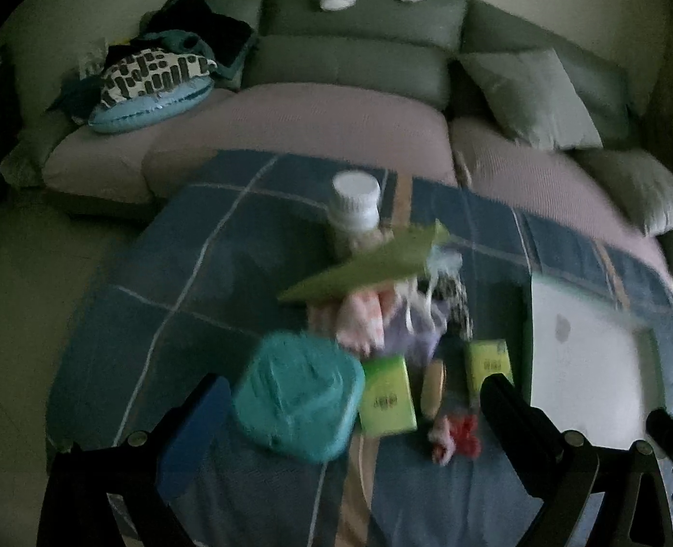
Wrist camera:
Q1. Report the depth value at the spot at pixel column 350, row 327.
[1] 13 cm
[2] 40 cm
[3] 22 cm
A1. [3] 22 cm

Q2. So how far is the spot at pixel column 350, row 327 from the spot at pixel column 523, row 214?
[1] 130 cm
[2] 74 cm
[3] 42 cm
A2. [3] 42 cm

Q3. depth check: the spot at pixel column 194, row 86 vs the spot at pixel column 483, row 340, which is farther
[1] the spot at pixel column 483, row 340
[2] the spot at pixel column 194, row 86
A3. [2] the spot at pixel column 194, row 86

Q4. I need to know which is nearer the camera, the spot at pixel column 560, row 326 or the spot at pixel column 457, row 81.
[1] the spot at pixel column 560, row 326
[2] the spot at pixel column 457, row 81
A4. [1] the spot at pixel column 560, row 326

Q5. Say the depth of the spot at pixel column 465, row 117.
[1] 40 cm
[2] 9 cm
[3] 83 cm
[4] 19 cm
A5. [3] 83 cm

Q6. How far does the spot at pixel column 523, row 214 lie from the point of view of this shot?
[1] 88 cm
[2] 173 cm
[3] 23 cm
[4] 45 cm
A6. [4] 45 cm

